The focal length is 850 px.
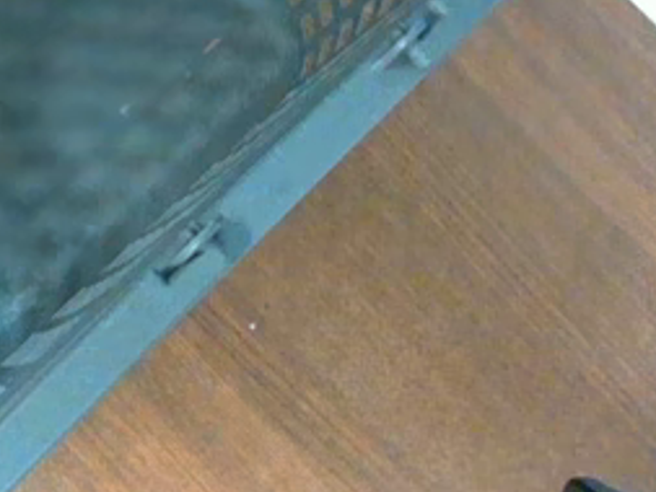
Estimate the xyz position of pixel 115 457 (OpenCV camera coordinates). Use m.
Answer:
(-0.125, 0.126, 0.485)

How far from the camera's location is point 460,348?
58.1cm

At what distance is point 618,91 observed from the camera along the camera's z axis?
2.200 feet

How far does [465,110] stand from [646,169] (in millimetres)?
142

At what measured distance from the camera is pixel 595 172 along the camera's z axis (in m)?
0.65

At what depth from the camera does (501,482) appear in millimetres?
571

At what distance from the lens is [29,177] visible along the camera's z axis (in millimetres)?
478

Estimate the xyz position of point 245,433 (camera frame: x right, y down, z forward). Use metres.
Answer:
(-0.052, 0.115, 0.517)

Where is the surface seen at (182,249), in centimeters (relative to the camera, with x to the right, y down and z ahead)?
(-4.1, 0.1, 23.4)

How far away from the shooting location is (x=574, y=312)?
0.62 metres

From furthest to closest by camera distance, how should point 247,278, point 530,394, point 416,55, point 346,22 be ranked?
point 530,394, point 247,278, point 346,22, point 416,55

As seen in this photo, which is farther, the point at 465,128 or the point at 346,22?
the point at 465,128

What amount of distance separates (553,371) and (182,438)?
0.833ft

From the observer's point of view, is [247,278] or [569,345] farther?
[569,345]

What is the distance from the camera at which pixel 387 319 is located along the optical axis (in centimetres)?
56.6

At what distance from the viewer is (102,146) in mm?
498

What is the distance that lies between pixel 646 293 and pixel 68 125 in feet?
1.35

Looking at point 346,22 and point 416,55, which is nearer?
point 416,55

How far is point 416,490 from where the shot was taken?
549 millimetres

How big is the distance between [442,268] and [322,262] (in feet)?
0.27

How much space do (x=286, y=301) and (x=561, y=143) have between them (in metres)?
0.24

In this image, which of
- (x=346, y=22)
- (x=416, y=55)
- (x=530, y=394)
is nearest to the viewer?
(x=416, y=55)

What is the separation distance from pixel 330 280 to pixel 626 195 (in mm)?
233
